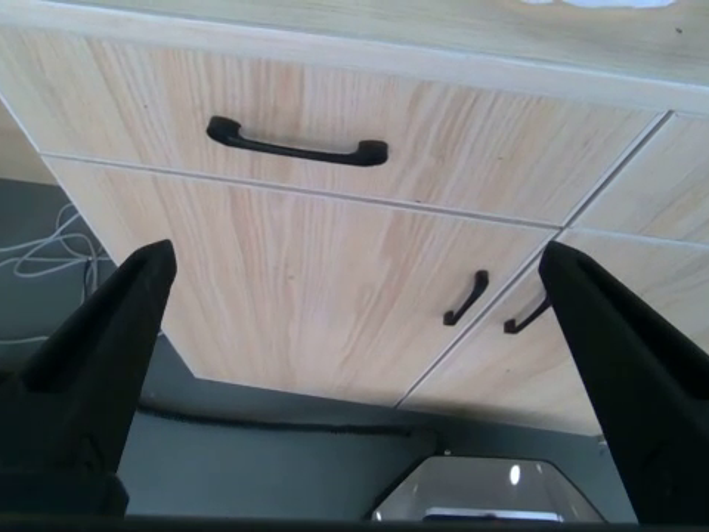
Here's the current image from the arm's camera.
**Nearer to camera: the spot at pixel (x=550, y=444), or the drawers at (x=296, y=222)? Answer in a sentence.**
The drawers at (x=296, y=222) are closest.

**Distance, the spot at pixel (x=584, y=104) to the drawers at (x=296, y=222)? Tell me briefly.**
approx 249 mm

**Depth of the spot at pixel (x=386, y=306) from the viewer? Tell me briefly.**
Roughly 596 mm from the viewpoint.

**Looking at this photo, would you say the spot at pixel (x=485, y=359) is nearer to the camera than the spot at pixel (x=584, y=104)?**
no

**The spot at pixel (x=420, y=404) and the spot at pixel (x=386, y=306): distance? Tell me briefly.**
Approximately 467 mm.

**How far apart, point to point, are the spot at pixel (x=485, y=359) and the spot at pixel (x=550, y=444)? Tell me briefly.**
Estimated: 490 mm.

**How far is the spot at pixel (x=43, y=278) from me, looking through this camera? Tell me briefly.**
Estimated at 1056 mm.

